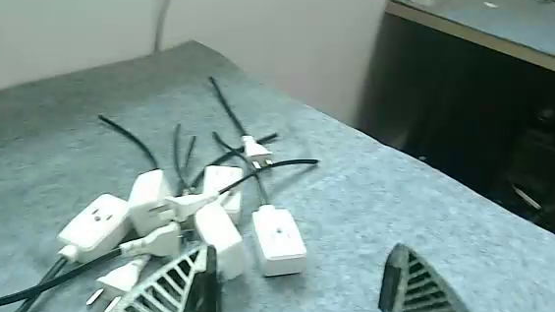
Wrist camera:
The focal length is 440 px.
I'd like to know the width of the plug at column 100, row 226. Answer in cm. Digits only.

3.4

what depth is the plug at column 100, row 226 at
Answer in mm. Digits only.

302

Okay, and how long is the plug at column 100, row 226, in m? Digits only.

0.055

